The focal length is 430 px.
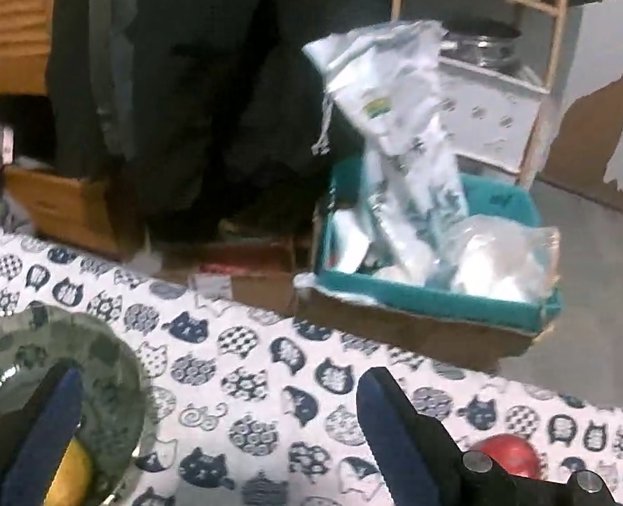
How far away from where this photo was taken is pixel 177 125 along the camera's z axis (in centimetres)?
54.5

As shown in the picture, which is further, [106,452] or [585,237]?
[585,237]

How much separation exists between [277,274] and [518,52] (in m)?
0.667

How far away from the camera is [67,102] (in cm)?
58.1

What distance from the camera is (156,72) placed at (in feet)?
1.584

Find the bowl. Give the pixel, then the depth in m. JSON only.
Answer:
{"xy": [97, 361], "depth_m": 0.380}

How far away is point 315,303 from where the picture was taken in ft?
1.878

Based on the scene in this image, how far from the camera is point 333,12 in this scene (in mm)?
527

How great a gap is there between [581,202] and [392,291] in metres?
1.413

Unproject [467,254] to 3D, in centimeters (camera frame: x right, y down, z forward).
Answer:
(21.4, 0.2, 56.6)

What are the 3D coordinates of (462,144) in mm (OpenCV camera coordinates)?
(275, -189, 722)

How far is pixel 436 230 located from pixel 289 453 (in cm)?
36.8

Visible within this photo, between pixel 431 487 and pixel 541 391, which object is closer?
pixel 431 487

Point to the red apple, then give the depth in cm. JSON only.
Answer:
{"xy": [510, 456], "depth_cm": 30.3}

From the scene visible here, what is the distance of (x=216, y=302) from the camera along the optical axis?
0.434 meters

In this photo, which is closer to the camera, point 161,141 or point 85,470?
point 85,470

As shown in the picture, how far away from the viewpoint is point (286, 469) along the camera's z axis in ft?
1.049

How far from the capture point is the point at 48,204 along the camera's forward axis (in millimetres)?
863

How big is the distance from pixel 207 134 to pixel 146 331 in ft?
1.048
